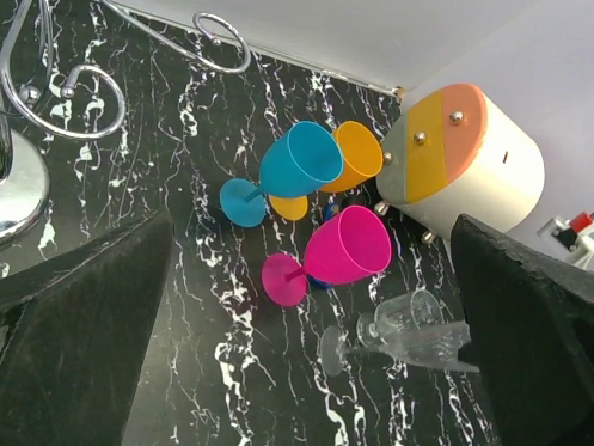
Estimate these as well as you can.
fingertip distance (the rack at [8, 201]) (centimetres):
42.9
